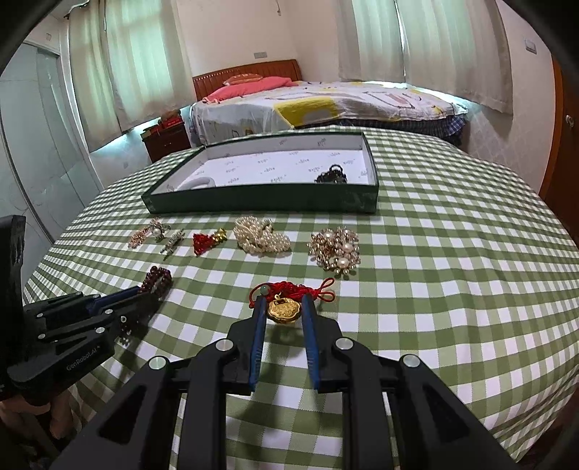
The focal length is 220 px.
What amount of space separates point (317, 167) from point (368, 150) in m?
0.083

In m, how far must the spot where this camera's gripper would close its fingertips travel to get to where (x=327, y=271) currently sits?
0.062

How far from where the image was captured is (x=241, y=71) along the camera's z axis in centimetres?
195.9

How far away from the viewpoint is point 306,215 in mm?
236

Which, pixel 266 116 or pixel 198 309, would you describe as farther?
pixel 266 116

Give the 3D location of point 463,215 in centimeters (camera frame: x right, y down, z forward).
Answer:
(21.6, -3.9, 19.6)

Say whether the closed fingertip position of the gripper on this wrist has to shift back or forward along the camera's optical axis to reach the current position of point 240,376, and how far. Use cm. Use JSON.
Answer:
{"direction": "back", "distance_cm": 6.6}

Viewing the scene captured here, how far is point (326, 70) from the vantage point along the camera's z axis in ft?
6.175

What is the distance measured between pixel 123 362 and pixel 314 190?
0.241 metres

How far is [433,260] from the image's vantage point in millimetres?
162

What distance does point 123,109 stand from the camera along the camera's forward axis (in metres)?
1.505

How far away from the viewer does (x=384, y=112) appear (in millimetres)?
696

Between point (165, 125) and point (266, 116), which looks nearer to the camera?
point (266, 116)

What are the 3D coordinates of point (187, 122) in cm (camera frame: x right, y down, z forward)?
(-106.4, -142.1, 203.3)

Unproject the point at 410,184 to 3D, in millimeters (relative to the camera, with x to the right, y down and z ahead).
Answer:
(175, -86, 256)

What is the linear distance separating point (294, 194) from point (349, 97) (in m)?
0.679

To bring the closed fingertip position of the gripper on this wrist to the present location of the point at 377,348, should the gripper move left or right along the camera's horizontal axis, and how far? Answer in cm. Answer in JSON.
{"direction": "right", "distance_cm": 5.9}

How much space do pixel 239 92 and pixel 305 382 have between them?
2.298 meters

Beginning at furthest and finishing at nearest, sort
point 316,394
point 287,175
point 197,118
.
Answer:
point 197,118 → point 287,175 → point 316,394

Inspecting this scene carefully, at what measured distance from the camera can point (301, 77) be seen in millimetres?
2287

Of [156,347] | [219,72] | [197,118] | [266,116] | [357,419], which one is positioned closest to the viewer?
[357,419]

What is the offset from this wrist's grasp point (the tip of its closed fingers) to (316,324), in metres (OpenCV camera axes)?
(0.013, -0.005, -0.041)

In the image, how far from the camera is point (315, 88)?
1.120 m

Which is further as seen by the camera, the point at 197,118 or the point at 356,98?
the point at 197,118

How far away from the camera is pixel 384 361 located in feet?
0.220

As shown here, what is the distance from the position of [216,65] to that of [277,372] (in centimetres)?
287.6

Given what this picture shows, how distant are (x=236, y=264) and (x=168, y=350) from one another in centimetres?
9.7
